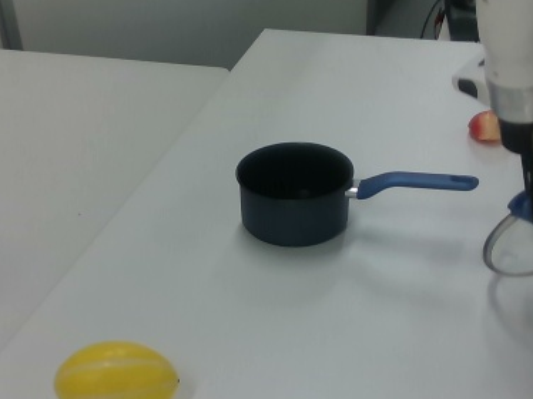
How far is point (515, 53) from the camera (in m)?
0.874
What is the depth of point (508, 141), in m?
0.984
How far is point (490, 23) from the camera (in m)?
0.864
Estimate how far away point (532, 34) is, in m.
0.855
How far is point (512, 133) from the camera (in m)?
0.967
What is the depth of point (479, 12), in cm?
87.3
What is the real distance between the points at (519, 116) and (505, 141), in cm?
6.0
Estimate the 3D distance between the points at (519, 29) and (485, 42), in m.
0.045
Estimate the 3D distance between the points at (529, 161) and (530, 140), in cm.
3.4
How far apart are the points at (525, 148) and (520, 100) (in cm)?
7.6
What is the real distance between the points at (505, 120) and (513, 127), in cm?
1.4
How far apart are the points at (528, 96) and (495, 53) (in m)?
0.060
